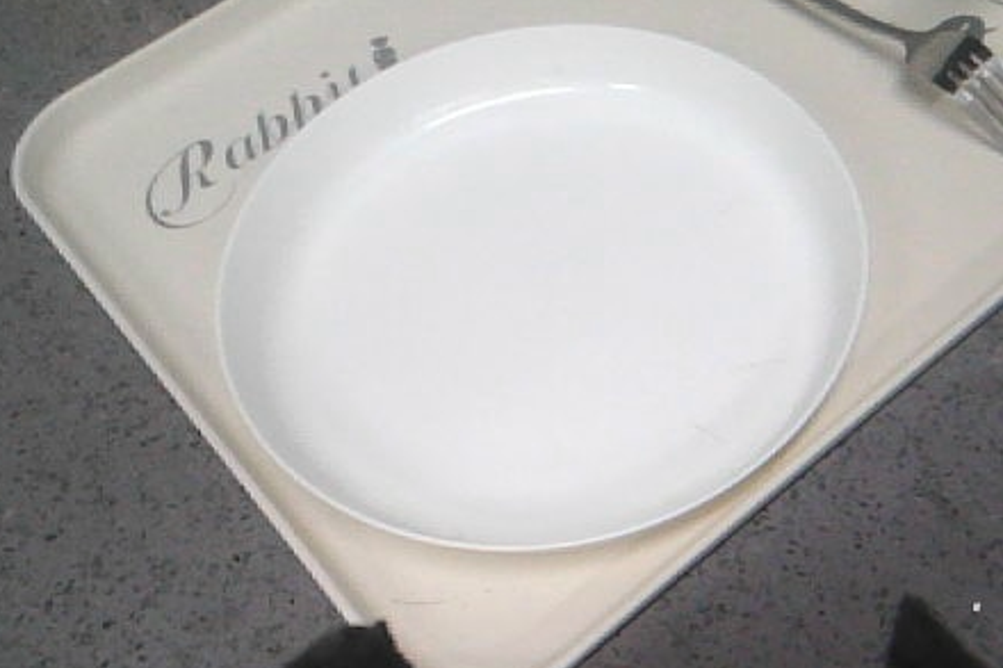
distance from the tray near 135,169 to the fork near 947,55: 10.5 inches
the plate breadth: 7.2 inches
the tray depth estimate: 14.8 inches
